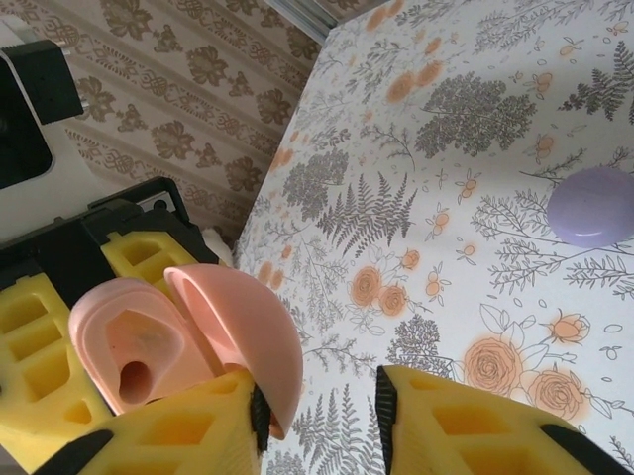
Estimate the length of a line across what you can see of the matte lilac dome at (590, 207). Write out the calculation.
Real span ≈ 4.8 cm
Edges: (590, 168), (590, 247)
Span in pixels = 247 - 168 = 79 px
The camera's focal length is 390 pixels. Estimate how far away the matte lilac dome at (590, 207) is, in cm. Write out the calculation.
Distance from the camera = focal length · real span / span in pixels = 390 · 4.8 / 79 = 23.7 cm
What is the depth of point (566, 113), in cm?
27.5
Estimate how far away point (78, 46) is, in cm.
57.0
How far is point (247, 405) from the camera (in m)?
0.072
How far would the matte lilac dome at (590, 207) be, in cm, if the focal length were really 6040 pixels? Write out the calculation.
Distance from the camera = focal length · real span / span in pixels = 6040 · 4.8 / 79 = 367.0 cm
